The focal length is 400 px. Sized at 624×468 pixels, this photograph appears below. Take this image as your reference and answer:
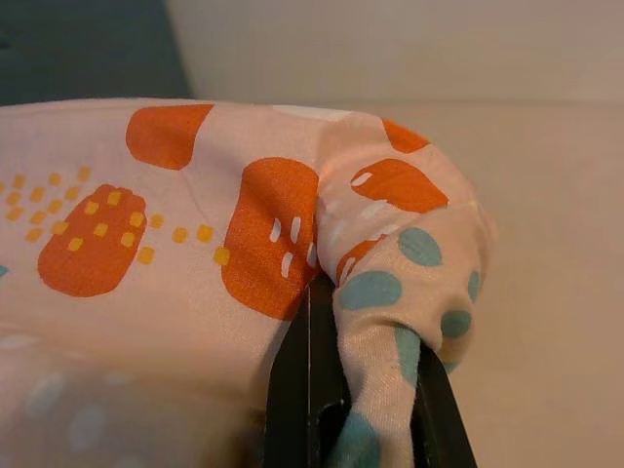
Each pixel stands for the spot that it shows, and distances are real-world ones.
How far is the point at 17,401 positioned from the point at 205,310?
0.137ft

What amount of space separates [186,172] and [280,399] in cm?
8.3

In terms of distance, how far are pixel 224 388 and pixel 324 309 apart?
2.9 cm

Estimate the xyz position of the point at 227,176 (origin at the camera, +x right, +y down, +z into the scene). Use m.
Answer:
(-0.026, -0.016, 0.120)

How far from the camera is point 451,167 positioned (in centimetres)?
12.9

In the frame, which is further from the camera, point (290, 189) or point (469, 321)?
point (290, 189)

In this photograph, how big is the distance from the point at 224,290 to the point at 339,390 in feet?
0.173

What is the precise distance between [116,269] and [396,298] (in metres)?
0.086

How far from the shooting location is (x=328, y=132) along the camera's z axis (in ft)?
0.405

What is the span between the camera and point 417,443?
60 millimetres

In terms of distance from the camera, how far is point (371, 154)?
0.123 meters

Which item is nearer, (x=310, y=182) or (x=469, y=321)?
(x=469, y=321)

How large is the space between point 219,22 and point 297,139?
0.860 meters

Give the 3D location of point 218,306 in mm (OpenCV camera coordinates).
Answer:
(-25, 20, 105)

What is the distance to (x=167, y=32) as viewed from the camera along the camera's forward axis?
844mm

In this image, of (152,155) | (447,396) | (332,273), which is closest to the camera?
(447,396)

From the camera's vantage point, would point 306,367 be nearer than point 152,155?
Yes

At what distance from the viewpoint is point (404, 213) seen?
0.315 feet

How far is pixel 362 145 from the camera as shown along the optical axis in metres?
0.125

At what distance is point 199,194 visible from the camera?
0.399 feet

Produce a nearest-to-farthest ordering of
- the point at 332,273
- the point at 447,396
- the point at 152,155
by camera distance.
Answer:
the point at 447,396 < the point at 332,273 < the point at 152,155

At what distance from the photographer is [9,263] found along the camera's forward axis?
12.2 cm

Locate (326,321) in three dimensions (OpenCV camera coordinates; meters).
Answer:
(0.003, 0.018, 0.076)
